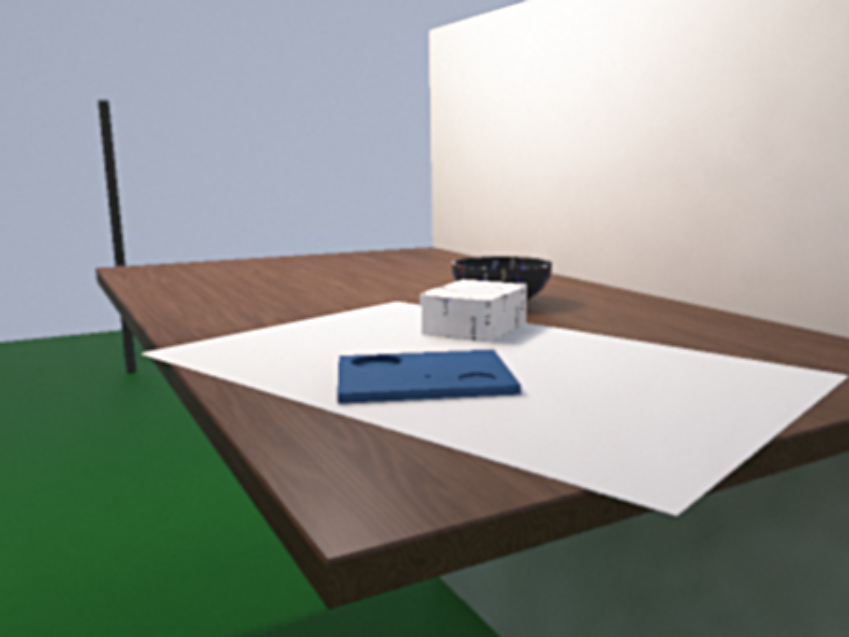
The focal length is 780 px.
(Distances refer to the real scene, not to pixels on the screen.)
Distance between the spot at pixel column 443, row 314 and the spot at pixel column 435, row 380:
21 centimeters
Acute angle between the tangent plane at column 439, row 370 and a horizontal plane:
0 deg
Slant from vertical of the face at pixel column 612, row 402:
90 deg
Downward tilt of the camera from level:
12 deg
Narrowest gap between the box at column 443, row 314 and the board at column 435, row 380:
7 centimeters
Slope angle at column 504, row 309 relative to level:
90 deg
